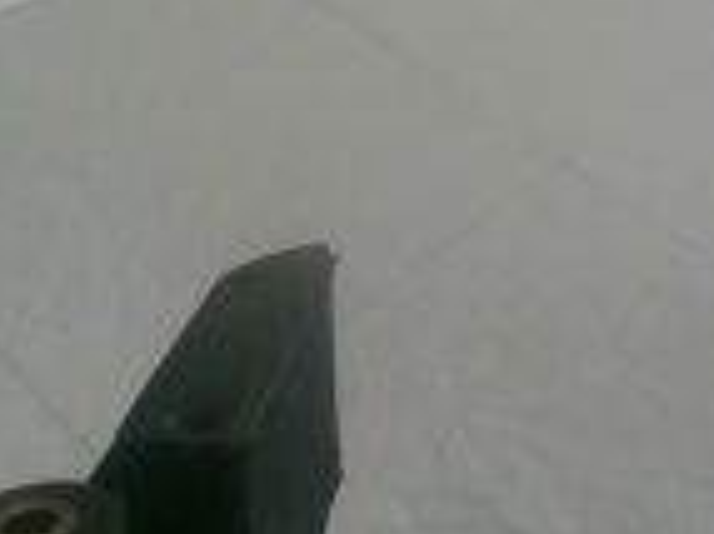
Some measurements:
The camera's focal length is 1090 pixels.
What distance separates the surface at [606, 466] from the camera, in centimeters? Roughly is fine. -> 15 cm
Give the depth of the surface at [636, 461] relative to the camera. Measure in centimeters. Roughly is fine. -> 15 cm
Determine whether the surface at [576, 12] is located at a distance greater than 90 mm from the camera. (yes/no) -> yes
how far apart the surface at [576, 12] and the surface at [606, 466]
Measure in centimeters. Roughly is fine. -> 11 cm
